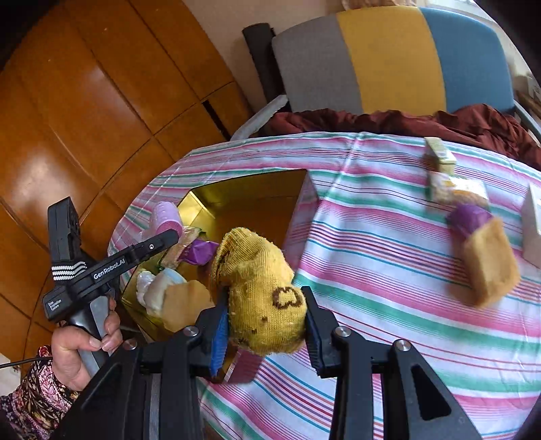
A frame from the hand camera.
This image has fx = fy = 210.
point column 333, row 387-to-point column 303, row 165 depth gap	22.6 centimeters.
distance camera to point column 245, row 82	116.0 centimeters.
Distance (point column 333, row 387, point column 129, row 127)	116.4 centimeters.
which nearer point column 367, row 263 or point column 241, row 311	Point column 241, row 311.
